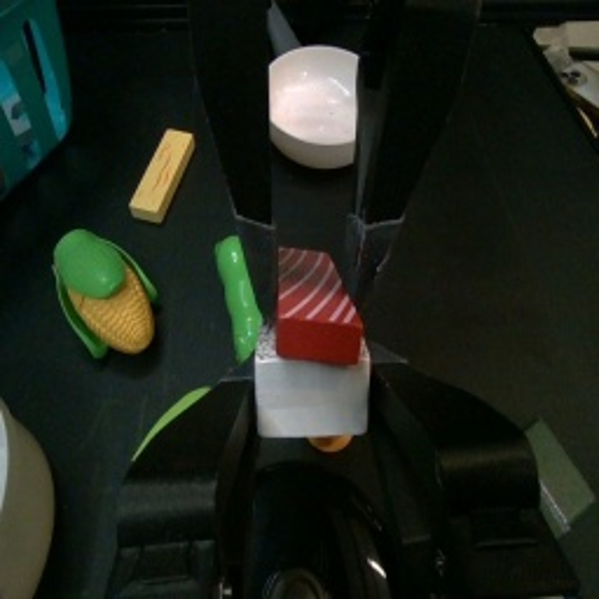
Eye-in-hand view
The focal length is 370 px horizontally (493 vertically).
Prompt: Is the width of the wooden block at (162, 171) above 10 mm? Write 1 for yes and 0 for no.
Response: 1

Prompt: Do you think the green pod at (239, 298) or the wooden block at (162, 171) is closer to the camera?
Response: Should be the green pod.

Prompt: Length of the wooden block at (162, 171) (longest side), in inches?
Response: 3.0 in.

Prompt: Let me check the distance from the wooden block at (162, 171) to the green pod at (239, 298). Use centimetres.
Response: Best guess: 12.9 cm.

